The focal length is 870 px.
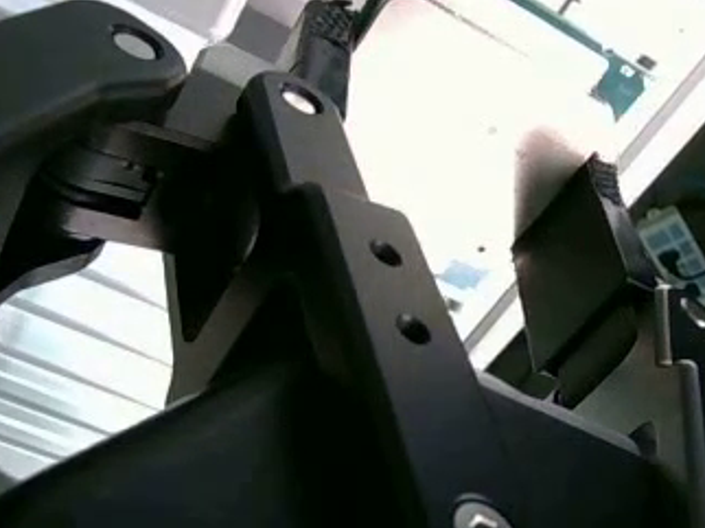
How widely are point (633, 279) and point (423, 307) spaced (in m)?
0.057

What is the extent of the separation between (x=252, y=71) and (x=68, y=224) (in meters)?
0.038

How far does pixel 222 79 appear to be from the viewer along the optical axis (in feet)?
0.404

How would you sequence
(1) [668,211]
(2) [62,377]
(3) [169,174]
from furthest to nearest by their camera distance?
(1) [668,211]
(2) [62,377]
(3) [169,174]

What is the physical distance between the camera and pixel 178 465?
0.069 metres

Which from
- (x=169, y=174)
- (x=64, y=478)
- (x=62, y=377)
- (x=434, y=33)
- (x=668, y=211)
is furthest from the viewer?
(x=668, y=211)

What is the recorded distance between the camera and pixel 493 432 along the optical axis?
3.03 inches

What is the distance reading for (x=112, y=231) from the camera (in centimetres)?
11.0

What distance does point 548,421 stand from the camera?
0.095 metres

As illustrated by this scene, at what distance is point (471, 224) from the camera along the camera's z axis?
0.157m

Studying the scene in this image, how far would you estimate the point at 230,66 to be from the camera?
0.127m

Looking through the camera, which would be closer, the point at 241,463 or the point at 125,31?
the point at 241,463

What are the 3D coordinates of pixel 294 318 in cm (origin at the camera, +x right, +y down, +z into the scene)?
(-0.6, 0.6, 9.1)

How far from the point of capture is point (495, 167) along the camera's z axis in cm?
15.1

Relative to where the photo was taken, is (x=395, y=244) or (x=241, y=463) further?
(x=395, y=244)

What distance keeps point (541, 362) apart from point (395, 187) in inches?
1.54

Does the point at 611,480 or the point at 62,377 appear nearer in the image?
the point at 611,480

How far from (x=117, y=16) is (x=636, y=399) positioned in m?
0.083

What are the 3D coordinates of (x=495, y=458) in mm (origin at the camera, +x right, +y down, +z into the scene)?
(12, 17, 74)

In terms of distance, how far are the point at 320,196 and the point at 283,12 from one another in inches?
11.33

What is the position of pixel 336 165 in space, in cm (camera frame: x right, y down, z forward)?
(-0.2, -1.2, 10.5)

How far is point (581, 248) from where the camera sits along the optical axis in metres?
0.144

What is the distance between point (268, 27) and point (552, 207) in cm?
23.4
